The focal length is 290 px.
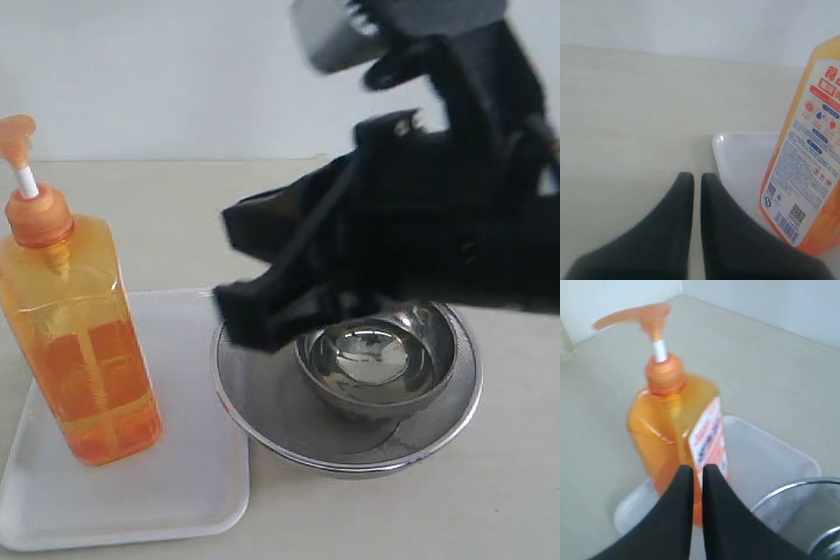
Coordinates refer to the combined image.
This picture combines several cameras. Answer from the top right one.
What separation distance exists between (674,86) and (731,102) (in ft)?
0.379

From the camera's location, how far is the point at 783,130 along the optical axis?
273 mm

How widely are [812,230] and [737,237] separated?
21.8 centimetres

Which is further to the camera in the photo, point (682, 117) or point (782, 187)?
point (682, 117)

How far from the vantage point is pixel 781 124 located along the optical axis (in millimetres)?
482

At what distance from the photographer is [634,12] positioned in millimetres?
582

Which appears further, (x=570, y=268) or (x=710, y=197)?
(x=570, y=268)

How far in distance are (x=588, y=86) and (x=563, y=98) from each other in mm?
53

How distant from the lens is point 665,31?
0.611 metres

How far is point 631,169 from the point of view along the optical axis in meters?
0.360

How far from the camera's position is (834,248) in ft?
0.998

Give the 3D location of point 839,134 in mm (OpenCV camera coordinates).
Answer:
(102, -4, 212)

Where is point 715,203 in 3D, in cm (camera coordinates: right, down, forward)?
(0.5, 2.0, 8.9)

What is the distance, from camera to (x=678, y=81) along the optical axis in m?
0.567

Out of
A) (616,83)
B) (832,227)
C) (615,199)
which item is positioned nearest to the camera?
(832,227)

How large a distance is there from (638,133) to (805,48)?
1.481 feet

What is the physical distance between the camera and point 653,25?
0.602 m

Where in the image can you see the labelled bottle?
[831,146]
